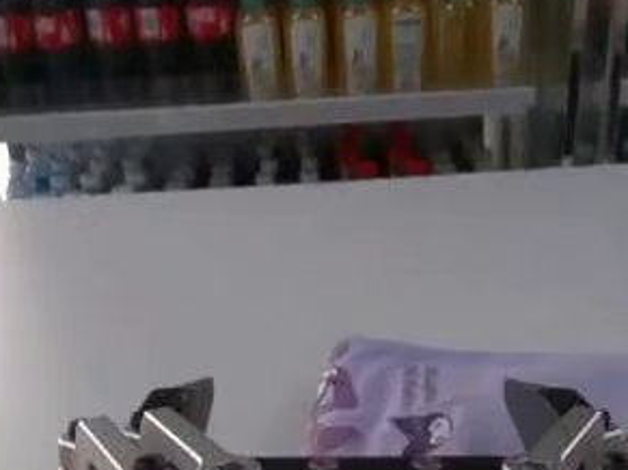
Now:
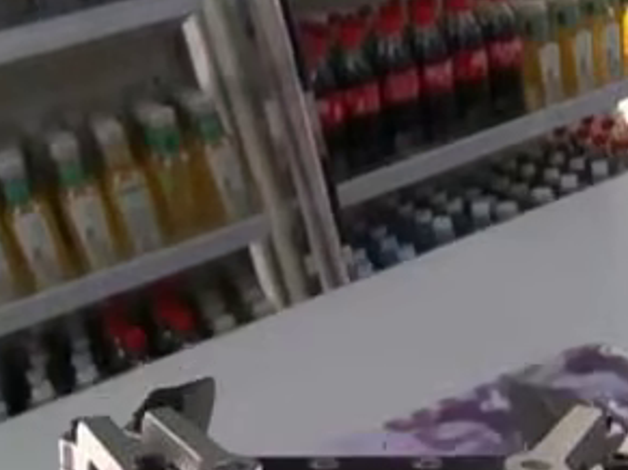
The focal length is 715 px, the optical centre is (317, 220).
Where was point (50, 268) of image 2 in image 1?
[310, 78]
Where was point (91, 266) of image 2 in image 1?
[347, 88]
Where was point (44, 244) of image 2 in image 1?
[311, 54]
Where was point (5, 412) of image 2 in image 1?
hidden
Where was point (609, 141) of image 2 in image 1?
out of view
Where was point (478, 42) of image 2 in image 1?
out of view
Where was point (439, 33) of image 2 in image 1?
out of view
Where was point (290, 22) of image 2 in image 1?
out of view
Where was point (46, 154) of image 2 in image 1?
out of view
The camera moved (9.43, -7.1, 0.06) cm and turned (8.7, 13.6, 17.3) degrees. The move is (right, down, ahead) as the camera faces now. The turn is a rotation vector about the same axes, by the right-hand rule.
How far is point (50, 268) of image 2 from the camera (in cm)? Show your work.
Match in image 1: (310, 78)
Lens distortion: small
Without the rotation = (310, 78) rotated by (-8.7, -13.6, -17.3) degrees = (114, 219)
Disparity in x = 114 - 50 = 64 px
Pixels from centre = 114 - 317 = -203 px
Depth = (focal length * move right - pixels from centre * move ahead) / disparity = (715 * 9.43 - (-203) * 0.06) / 64 = (6742.45 - (-12.18)) / 64 = 6754.63 / 64 = 105.5 cm
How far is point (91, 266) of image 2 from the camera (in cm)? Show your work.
Match in image 1: (347, 88)
Lens distortion: small
Without the rotation = (347, 88) rotated by (-8.7, -13.6, -17.3) degrees = (154, 218)
Disparity in x = 154 - 91 = 63 px
Pixels from centre = 154 - 317 = -163 px
Depth = (focal length * move right - pixels from centre * move ahead) / disparity = (715 * 9.43 - (-163) * 0.06) / 63 = (6742.45 - (-9.78)) / 63 = 6752.23 / 63 = 107.2 cm
